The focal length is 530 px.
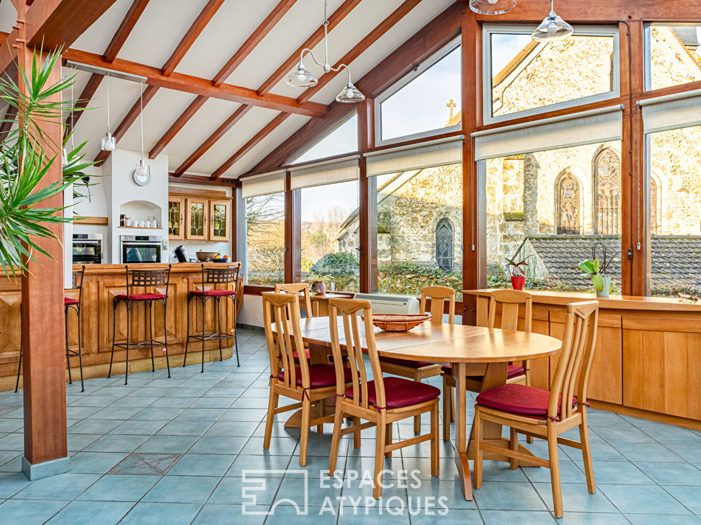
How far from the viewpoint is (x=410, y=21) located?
5.77 m

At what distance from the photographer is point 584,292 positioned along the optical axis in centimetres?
471

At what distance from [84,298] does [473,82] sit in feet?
14.5

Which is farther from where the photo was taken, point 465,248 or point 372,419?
point 465,248

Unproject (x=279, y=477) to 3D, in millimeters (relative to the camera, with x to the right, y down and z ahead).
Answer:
(-385, 1165, 2860)

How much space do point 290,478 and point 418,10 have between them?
16.0 feet

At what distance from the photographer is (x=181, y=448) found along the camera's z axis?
330cm

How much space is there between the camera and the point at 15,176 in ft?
9.08

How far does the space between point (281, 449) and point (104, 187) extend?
5.82 meters

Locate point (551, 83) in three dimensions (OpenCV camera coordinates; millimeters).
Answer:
(1881, -1677, 4934)

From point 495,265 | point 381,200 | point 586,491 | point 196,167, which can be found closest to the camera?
point 586,491

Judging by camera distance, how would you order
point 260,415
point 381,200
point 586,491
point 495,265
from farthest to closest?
point 381,200 > point 495,265 > point 260,415 > point 586,491

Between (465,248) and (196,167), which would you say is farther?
(196,167)

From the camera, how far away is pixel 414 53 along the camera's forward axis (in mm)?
5995

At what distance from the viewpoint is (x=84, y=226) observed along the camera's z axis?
742cm

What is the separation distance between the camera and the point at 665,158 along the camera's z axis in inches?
167

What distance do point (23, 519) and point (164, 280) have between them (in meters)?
3.06

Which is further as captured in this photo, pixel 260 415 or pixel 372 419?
pixel 260 415

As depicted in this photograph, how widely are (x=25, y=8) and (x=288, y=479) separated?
3036 mm

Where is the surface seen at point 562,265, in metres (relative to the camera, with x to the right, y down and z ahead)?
(1.97, 0.03, 4.91)

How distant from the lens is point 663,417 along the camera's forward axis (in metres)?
3.77

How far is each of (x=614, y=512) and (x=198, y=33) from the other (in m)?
5.20

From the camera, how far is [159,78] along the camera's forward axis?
573 centimetres
